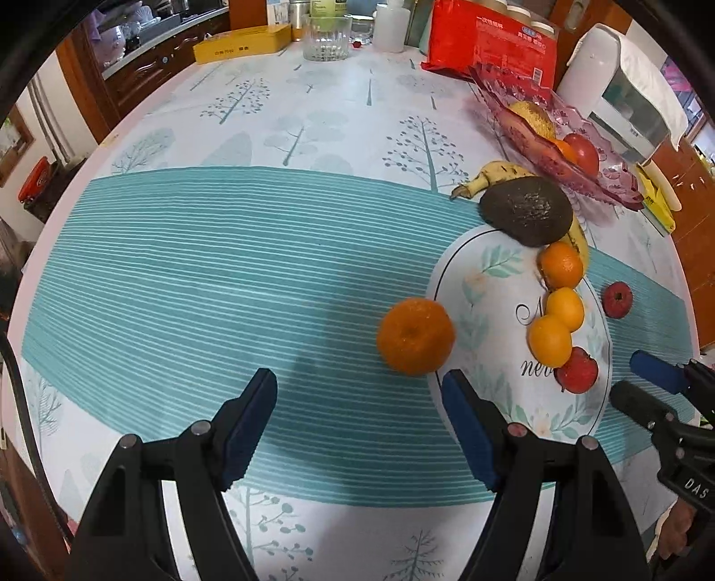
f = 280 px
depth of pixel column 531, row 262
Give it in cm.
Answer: 19.5 centimetres
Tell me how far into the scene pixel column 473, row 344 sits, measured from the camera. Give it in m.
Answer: 0.165 metres
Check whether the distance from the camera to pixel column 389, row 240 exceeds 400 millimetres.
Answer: no
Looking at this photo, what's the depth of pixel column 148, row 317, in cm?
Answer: 15.1 centimetres
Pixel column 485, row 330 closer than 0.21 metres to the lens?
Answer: yes
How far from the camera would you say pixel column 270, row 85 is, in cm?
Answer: 26.8 centimetres
